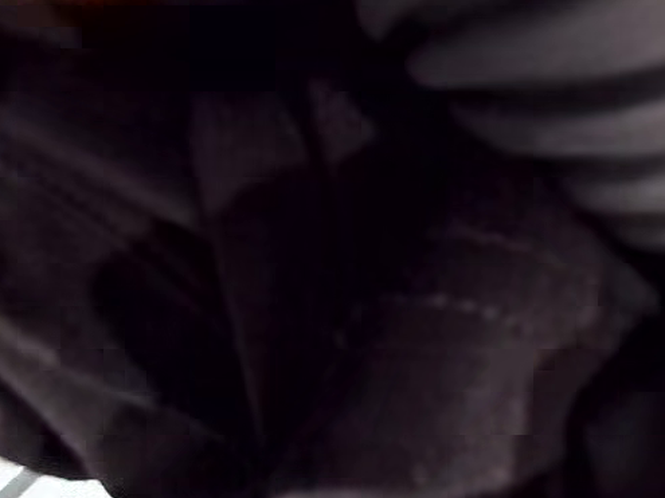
**Question:** i need the depth for point (619, 30)
Answer in inches.
**Answer:** Roughly 2.7 inches from the viewpoint.

**Question:** Can you tell how far point (379, 365) is from the camera (inches)?
**Answer:** 2.7 inches.

**Question:** I want to know how far point (359, 369) is from the camera. Answer in inches.
**Answer:** Point (359, 369) sits about 2.7 inches away.

**Question:** How far away does point (661, 35) sit from the point where this was shot (inches)?
**Answer:** 2.7 inches from the camera.

**Question:** Which of these is closer to the viewer: point (589, 2) or point (401, 458)?
**Answer:** I'd say point (589, 2).

**Question:** From the camera, how far is point (578, 39) (inches)?
**Answer:** Somewhere near 2.9 inches.

